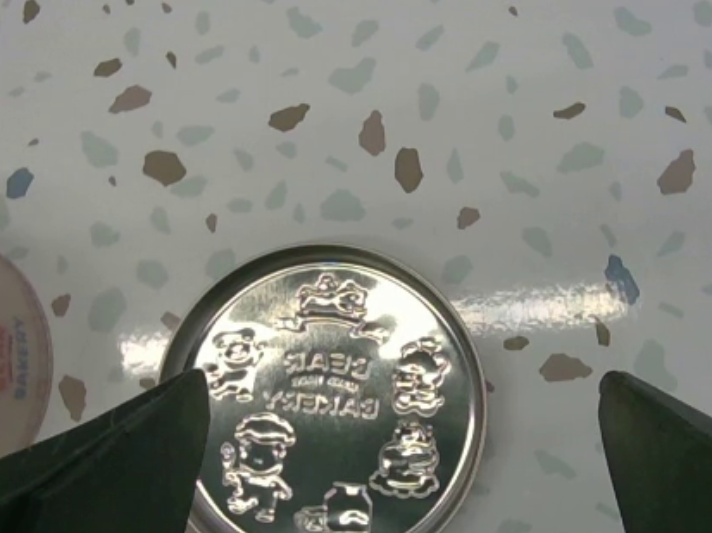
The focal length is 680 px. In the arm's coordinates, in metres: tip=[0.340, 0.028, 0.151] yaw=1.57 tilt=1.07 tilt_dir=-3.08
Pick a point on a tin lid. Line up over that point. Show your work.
Tin lid: at (343, 369)
Going straight down, the gripper lands at: (439, 410)
Error right in the image ≈ -0.040 m
Error up in the image ≈ 0.017 m
Image right, in the arm's axes = (cos(yaw), sin(yaw)) = (cos(1.57), sin(1.57)) = (0.001, 1.000)
Image up, in the arm's axes = (-sin(yaw), cos(yaw)) = (-1.000, 0.001)
Move = error right × image right + error up × image up = -0.040 × (0.001, 1.000) + 0.017 × (-1.000, 0.001) = (-0.017, -0.040) m
Goal = tip + move = (0.340, 0.028) + (-0.017, -0.040) = (0.323, -0.012) m
Length of the move = √((-0.017)² + (-0.040)²) = 0.043 m
Already lined up (within 0.02 m)? 0.043 ≥ 0.02, so no
